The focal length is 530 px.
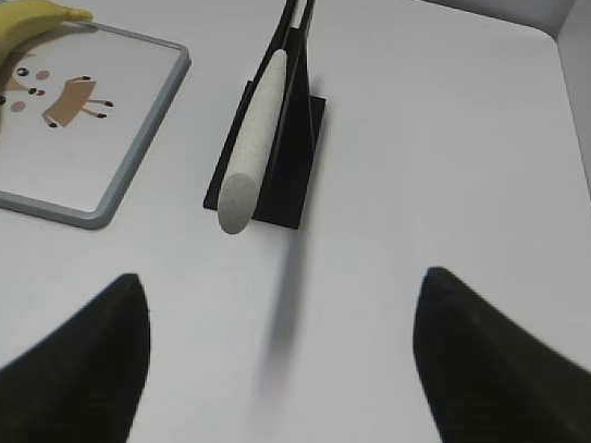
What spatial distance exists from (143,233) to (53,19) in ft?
0.77

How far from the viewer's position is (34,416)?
7.1 centimetres

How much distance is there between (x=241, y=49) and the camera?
532 millimetres

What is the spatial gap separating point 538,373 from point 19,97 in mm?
468

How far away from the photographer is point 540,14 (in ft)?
2.07

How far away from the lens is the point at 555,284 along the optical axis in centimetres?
42.7

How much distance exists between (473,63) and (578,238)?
22.6 cm

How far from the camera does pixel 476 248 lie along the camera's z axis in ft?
1.43

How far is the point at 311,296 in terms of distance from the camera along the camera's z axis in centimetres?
38.8

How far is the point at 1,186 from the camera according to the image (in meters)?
0.39

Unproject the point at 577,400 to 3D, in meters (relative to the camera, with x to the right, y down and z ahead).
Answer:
(0.038, 0.024, 0.074)

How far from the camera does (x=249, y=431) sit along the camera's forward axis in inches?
12.97

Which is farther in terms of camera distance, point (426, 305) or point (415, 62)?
point (415, 62)

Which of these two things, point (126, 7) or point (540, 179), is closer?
point (540, 179)

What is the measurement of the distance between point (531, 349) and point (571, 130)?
522 millimetres

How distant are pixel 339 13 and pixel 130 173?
316 mm

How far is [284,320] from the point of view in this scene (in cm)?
37.4

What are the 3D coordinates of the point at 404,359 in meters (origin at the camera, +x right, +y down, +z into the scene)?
(0.075, 0.095, 0.372)

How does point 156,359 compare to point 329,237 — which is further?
point 329,237

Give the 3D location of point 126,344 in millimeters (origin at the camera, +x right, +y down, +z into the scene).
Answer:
(-32, 23, 102)

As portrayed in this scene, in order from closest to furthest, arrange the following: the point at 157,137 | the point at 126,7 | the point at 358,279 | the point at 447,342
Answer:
the point at 447,342 < the point at 358,279 < the point at 157,137 < the point at 126,7

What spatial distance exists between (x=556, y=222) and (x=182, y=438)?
0.35 m

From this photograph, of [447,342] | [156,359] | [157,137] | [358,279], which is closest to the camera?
[447,342]
